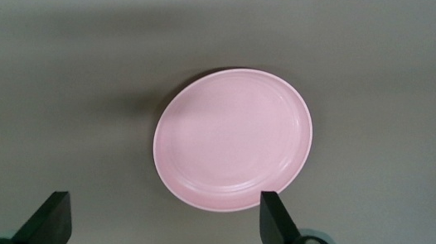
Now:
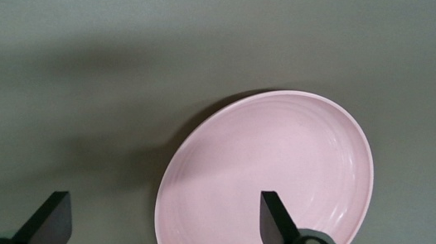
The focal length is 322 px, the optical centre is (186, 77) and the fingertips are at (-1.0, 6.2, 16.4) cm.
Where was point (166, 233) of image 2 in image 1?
[160, 149]
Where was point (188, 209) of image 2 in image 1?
[178, 137]
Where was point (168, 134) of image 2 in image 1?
[172, 85]
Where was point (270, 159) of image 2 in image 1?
[240, 115]
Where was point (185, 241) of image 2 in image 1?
[172, 159]
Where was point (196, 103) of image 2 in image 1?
[193, 69]
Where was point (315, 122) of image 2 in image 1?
[275, 95]
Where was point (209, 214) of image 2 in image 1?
[191, 144]
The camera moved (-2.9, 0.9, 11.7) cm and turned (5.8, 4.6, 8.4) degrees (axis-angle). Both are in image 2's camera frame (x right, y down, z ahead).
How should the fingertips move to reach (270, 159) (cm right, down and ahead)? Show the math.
Match in image 1: (240, 115)
Lens distortion: small
Corrected for the turn = (240, 115) rotated by (-5.8, -4.6, -8.4) degrees = (222, 141)
Parallax in x = 222 - 270 = -48 px
Pixels from centre = 222 - 186 = 36 px
Depth = (focal length * move right - pixels from centre * move ahead) / parallax = (322 * (-2.9) - 36 * 11.7) / (-48) = (-933.8 - 421.2) / (-48) = -1355 / (-48) = 28.2 cm
Right of the camera = (x - centre x) * depth / focal length = (270 - 186) * 28.2 / 322 = 7.4 cm
Down from the camera = (y - centre y) * depth / focal length = (159 - 77) * 28.2 / 322 = 7.2 cm
From the fingertips = (right, down, depth) - fingertips = (7.4, 7.2, 28.2) - (-1.0, 6.2, 16.4) = (8.4, 1.0, 11.8) cm
Would the fingertips close on that exact spot? no
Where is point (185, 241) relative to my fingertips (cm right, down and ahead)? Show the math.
Match in image 1: (172, 159)
Lens distortion: small
Corrected for the turn = (172, 159) rotated by (-5.8, -4.6, -8.4) degrees = (160, 198)
Parallax in y = 198 - 241 = -43 px
Pixels from centre = 198 - 77 = 121 px
Depth = (focal length * move down - pixels from centre * move ahead) / parallax = (322 * 0.9 - 121 * 11.7) / (-43) = (289.8 - 1415.7) / (-43) = -1125.9 / (-43) = 26.2 cm
Right of the camera ~ -0.1 cm
Down from the camera ~ 13.5 cm
From the fingertips = (right, down, depth) - fingertips = (-0.1, 13.5, 26.2) - (-1.0, 6.2, 16.4) = (0.9, 7.3, 9.8) cm
Would the fingertips close on that exact spot? no
